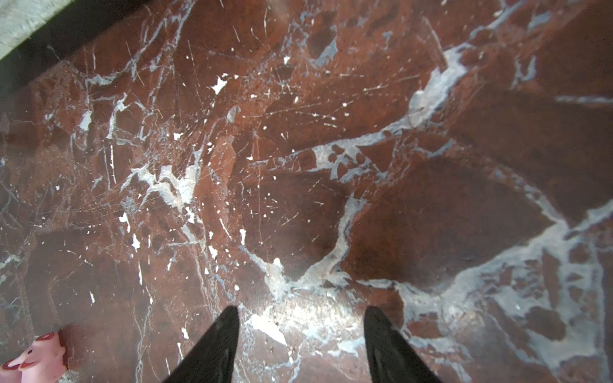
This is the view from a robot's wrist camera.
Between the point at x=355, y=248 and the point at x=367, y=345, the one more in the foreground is the point at x=367, y=345.
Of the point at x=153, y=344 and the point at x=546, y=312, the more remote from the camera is the point at x=153, y=344.
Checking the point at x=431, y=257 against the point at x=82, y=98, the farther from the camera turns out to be the point at x=82, y=98.
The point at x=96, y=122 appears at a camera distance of 0.200 meters.
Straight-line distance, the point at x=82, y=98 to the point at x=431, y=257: 0.313 meters.
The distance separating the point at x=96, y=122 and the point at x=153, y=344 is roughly 0.192 meters.
